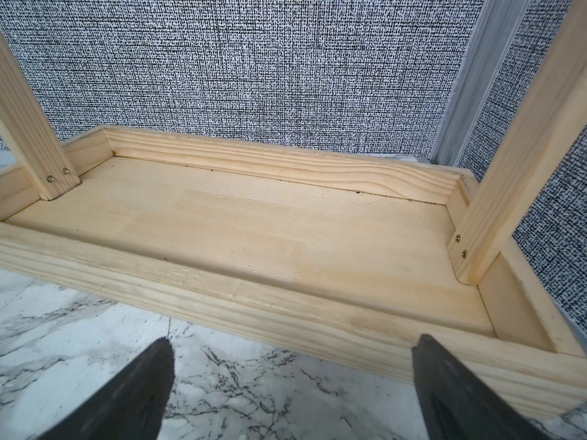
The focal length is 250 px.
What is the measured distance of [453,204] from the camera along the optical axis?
1.010ft

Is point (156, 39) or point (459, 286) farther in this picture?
point (156, 39)

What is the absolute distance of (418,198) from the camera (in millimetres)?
338

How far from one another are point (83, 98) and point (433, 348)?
1.969ft

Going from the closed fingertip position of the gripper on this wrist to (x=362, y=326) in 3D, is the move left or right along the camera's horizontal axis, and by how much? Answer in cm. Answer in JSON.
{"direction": "right", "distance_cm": 4.5}

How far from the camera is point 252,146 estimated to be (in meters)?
0.36

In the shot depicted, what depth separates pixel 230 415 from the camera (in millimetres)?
166

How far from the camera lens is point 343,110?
1.425 ft

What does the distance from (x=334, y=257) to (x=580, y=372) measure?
0.581ft

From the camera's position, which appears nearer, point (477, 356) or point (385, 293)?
point (477, 356)

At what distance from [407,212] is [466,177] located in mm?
78

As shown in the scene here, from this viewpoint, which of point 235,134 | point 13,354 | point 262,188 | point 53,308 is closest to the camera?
point 13,354

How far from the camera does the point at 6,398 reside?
17.3 centimetres

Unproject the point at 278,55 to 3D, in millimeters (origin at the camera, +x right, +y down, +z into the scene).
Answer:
(-24, -246, 388)

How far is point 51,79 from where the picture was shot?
417 mm

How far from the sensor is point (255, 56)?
0.39 metres

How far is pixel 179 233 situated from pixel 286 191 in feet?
0.49

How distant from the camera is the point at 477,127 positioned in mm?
379

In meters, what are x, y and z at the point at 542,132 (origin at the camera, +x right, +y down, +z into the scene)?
(0.161, -0.053, 0.159)

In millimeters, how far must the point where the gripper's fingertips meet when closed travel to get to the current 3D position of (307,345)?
102

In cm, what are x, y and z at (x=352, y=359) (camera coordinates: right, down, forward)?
(4.4, 9.6, 18.4)

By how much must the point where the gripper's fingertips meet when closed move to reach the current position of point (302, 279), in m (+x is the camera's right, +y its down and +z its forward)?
(0.008, 0.006, 0.146)

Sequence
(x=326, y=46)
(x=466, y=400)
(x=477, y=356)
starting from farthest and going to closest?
(x=326, y=46) → (x=477, y=356) → (x=466, y=400)

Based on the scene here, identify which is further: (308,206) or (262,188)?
(262,188)

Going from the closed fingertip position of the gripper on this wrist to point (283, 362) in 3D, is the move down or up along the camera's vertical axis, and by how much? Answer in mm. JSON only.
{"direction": "down", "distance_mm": 53}

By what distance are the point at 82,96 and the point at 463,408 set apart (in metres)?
0.61

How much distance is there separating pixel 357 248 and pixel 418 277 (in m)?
0.07
